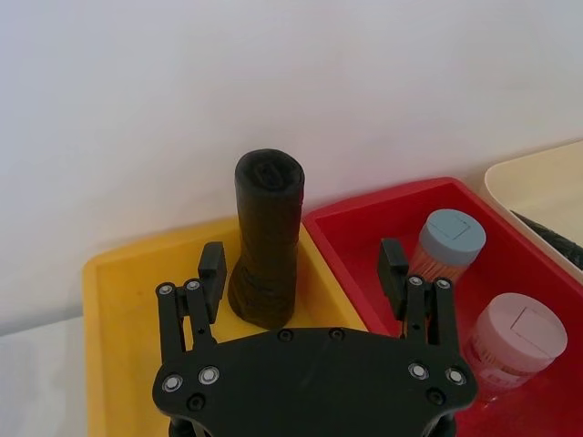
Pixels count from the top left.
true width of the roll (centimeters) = 4.0
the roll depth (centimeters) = 23.1
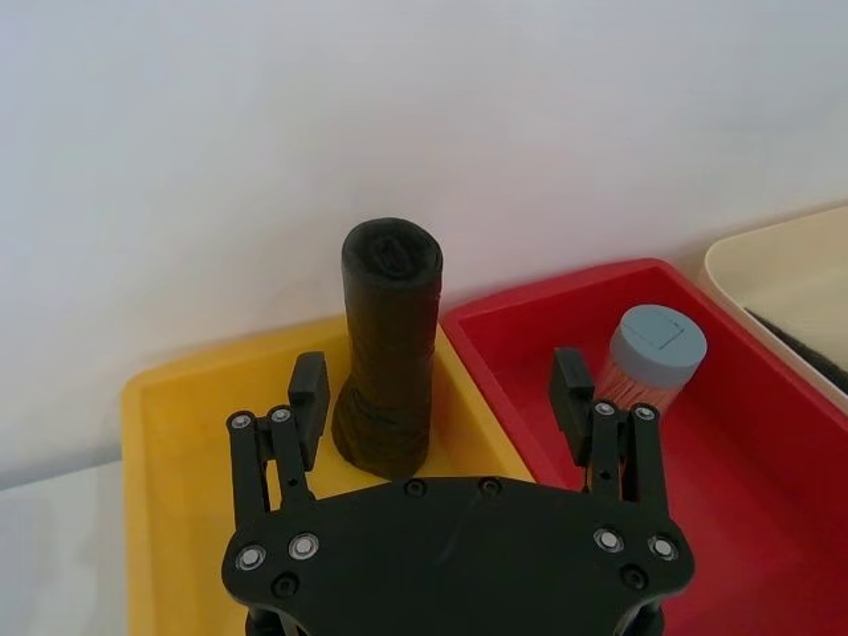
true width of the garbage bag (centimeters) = 3.9
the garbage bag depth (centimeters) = 23.1
